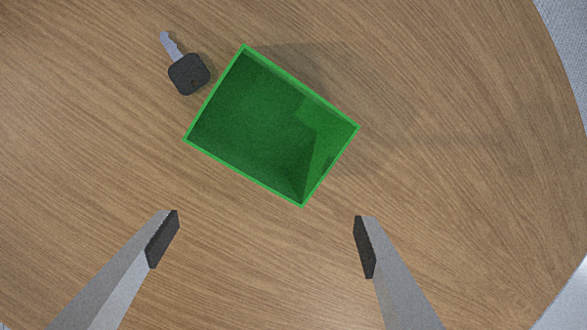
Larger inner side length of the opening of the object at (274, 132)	7 centimetres
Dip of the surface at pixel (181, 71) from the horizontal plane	0 deg
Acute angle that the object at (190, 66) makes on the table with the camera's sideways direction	60 deg
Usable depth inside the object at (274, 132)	4 centimetres
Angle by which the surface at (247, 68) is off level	0 deg
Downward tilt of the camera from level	67 deg
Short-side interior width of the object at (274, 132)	5 centimetres
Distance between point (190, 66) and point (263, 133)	6 centimetres
